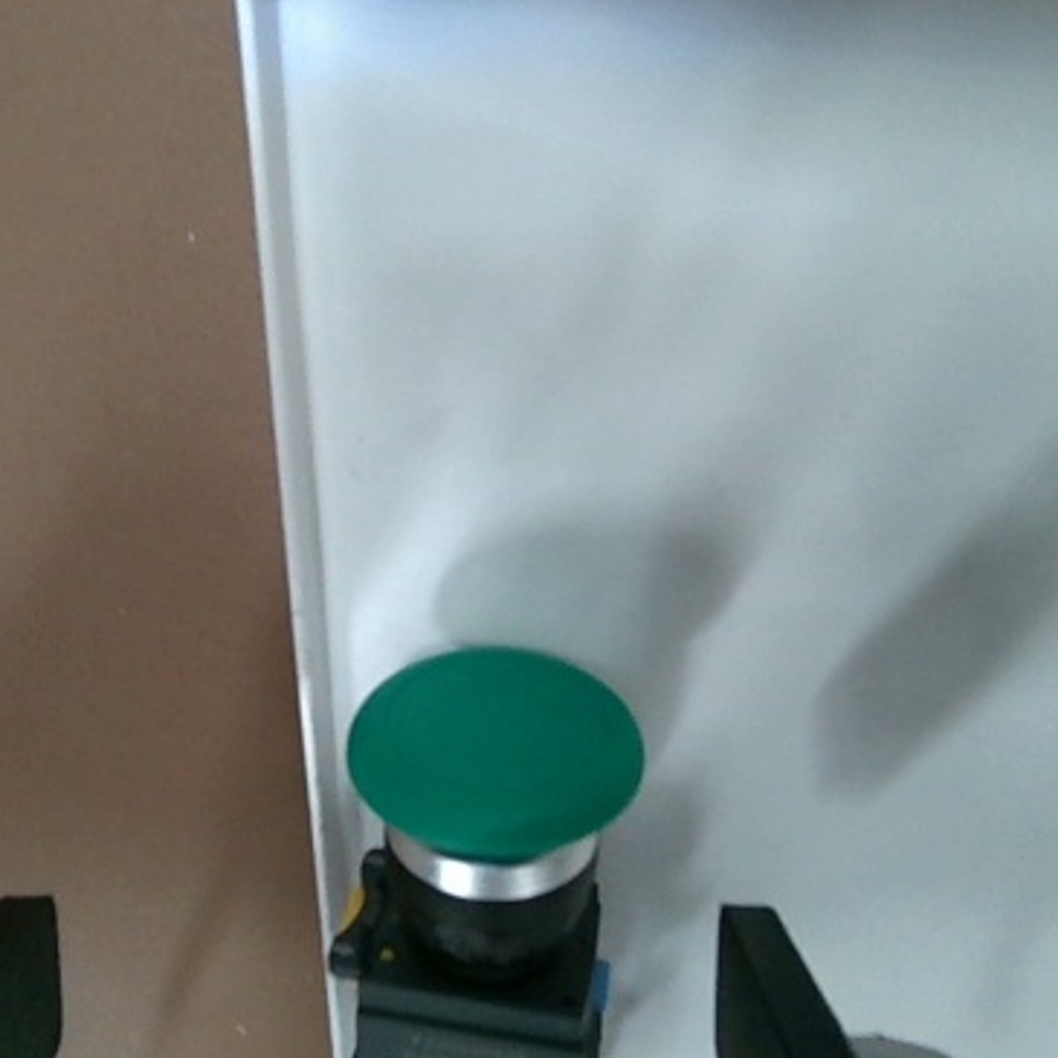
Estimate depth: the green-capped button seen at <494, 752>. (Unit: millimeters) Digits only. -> 192
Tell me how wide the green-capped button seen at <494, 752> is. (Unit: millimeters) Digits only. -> 51
